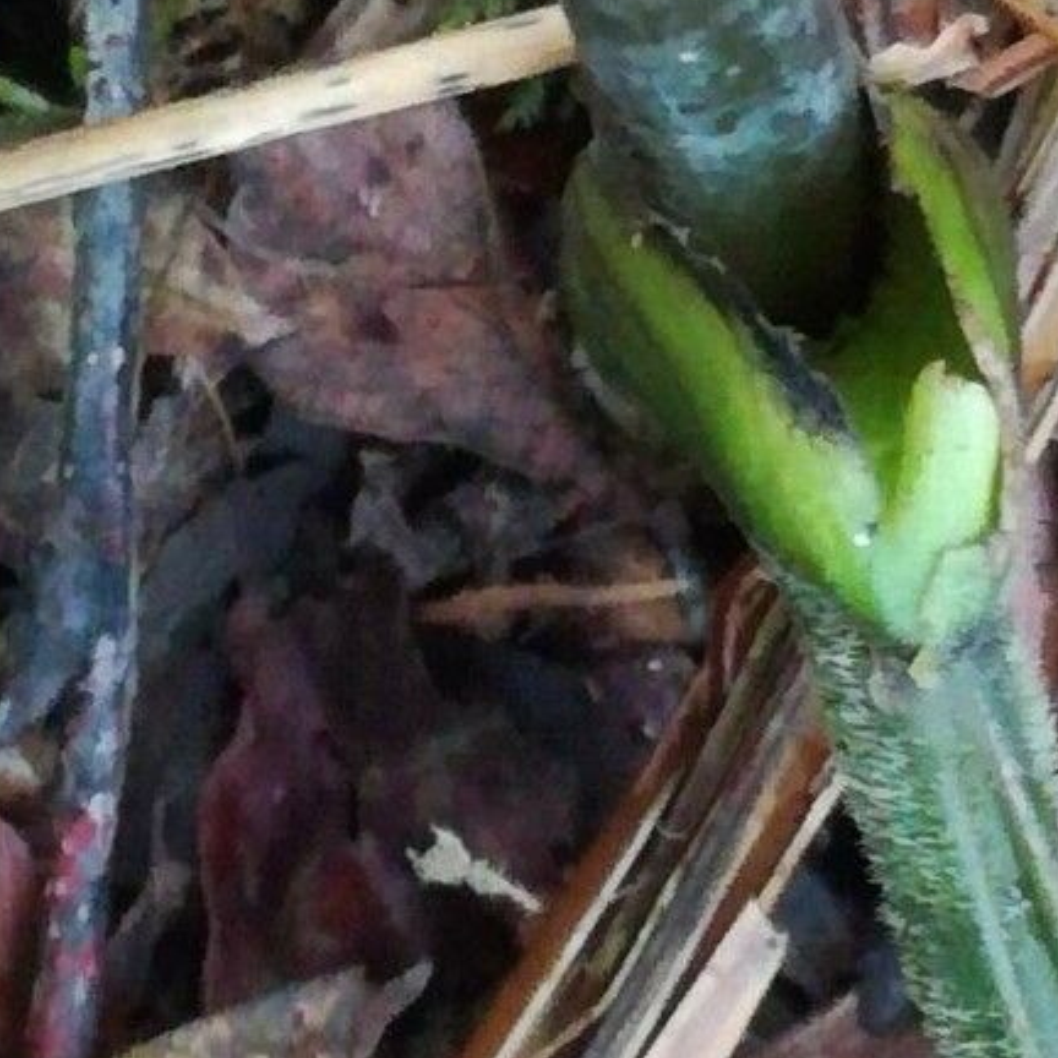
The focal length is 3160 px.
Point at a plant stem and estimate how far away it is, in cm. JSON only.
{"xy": [983, 868], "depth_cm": 15.4}
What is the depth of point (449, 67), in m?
0.16
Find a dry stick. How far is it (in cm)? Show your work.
Location: (540, 598)
Edge pixels: (415, 613), (684, 586)
Apparent span = sqrt((684 - 415)**2 + (613 - 586)**2) = 270 px
Actual span ~ 1.6 cm
Depth = focal length * actual span / apparent span = 3160 * 1.6 / 270 = 18.7 cm
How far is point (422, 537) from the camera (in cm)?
18.1
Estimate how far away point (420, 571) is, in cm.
18.1
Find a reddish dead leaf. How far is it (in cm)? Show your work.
Location: (356, 802)
Edge pixels: (317, 973), (395, 591)
Apparent span = sqrt((395 - 317)**2 + (973 - 591)**2) = 390 px
Actual span ~ 2.2 cm
Depth = focal length * actual span / apparent span = 3160 * 2.2 / 390 = 17.8 cm
